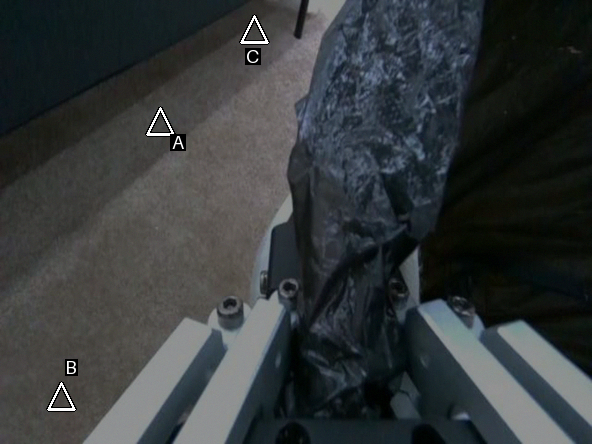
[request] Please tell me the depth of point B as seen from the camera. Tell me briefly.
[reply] Close to 37.8 cm.
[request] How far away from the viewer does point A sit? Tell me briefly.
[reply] Around 63.6 cm.
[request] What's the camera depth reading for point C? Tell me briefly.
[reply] Depth: 91.1 cm.
